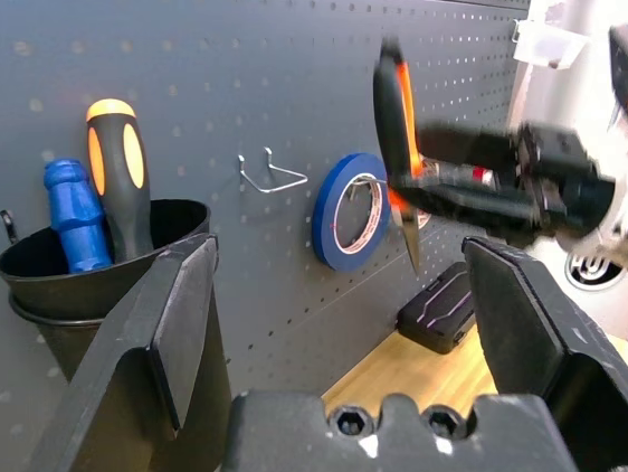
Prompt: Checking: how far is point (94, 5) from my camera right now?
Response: Approximately 20.8 centimetres

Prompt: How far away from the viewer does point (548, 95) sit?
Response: Approximately 81.7 centimetres

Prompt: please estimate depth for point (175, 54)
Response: Approximately 24.8 centimetres

